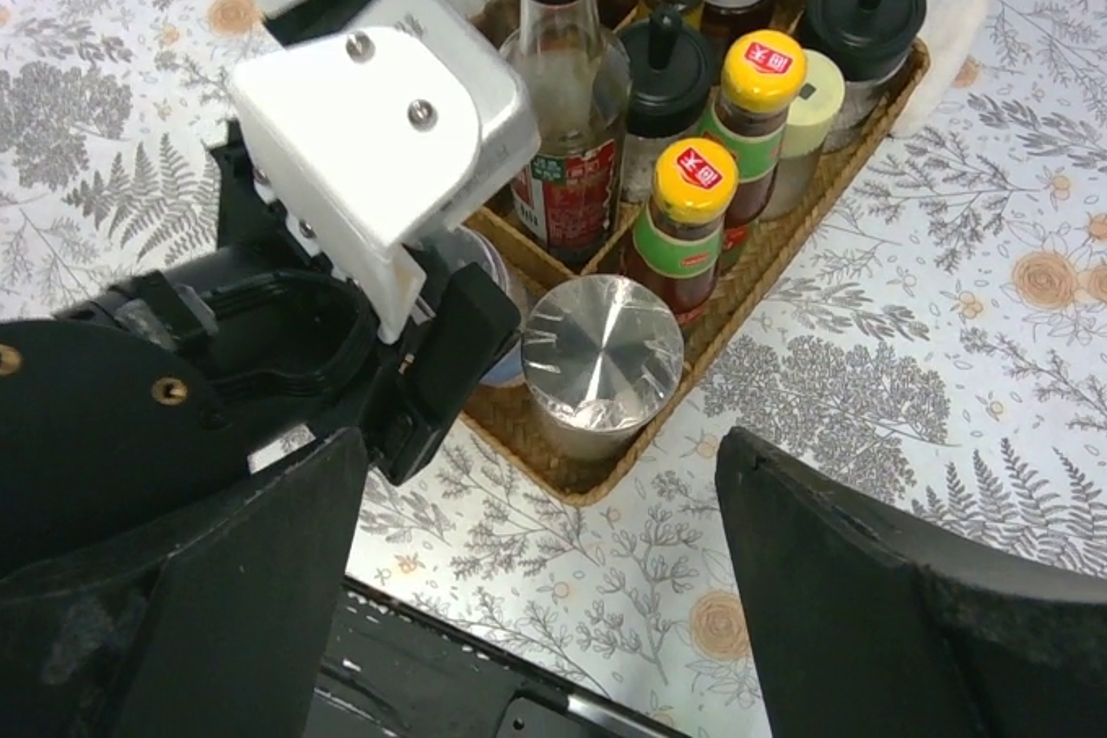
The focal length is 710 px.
How wide is the yellow bottle cap at pixel (764, 61), so I know how far to open the claw, in cm? Answer in JSON.
Answer: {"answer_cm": 3.2}
